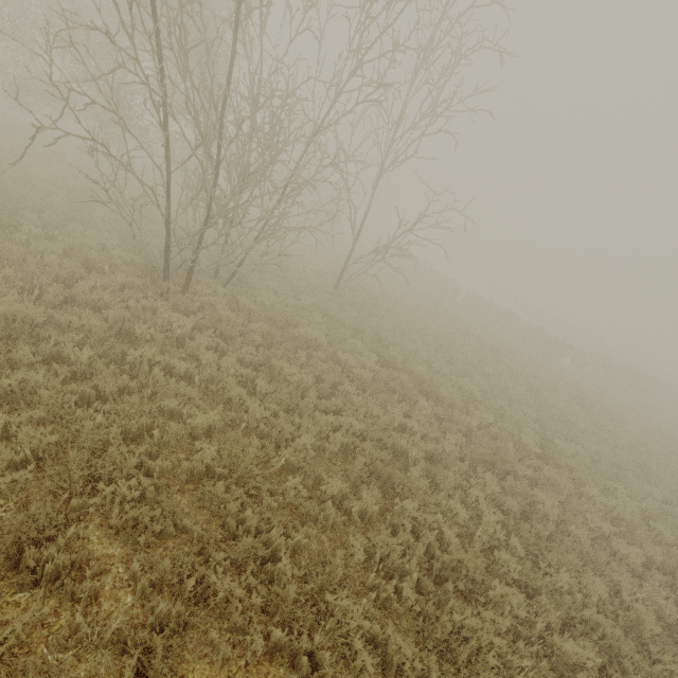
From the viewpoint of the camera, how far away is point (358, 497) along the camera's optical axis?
5.82 m

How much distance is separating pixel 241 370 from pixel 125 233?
23.7 feet

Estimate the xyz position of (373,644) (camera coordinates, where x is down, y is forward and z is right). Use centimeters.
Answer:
(375, 416, 42)

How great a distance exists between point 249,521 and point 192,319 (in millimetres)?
5507

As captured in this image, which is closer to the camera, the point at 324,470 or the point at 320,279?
the point at 324,470

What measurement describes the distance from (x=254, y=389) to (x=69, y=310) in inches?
150

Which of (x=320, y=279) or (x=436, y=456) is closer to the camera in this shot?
(x=436, y=456)

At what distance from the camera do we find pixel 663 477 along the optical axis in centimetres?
1221

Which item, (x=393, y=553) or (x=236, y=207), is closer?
(x=393, y=553)

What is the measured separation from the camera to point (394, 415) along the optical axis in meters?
8.05

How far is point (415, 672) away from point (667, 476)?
1485 centimetres

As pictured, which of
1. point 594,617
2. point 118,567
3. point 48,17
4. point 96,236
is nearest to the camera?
point 118,567

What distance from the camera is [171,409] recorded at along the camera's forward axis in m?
5.81

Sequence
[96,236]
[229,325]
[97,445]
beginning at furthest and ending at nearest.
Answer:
1. [96,236]
2. [229,325]
3. [97,445]

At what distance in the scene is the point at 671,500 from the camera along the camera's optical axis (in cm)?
1122

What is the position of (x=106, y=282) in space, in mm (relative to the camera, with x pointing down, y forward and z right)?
(-1375, 8227, -5643)

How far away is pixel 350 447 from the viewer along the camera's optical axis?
6.89 m

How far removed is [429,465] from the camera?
7172 millimetres

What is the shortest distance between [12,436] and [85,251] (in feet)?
19.4

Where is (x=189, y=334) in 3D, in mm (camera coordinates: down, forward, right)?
(-111, 7883, -3486)

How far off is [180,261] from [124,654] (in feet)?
35.3

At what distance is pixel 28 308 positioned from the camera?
19.2ft

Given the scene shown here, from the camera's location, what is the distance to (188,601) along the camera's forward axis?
3789 mm
